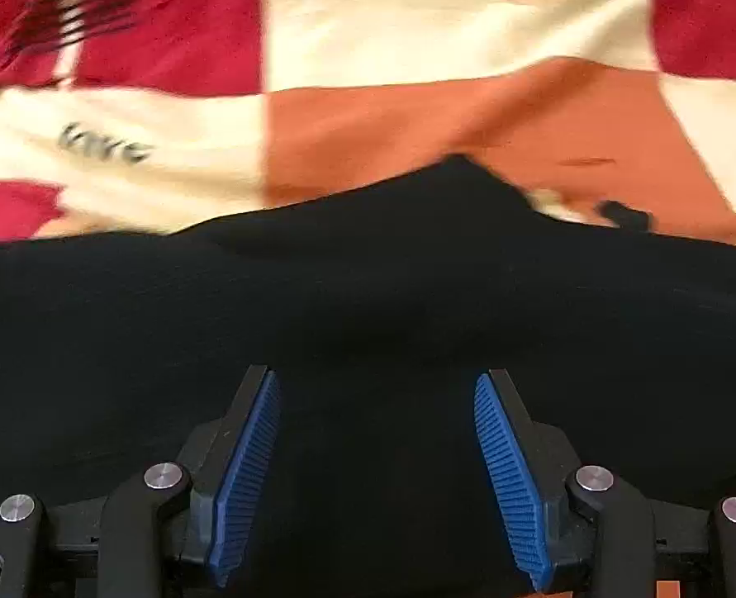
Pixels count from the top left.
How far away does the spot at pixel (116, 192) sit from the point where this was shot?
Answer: 202 mm.
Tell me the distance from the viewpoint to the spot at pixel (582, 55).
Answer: 255 mm.
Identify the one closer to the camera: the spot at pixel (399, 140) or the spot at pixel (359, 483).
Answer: The spot at pixel (359, 483).
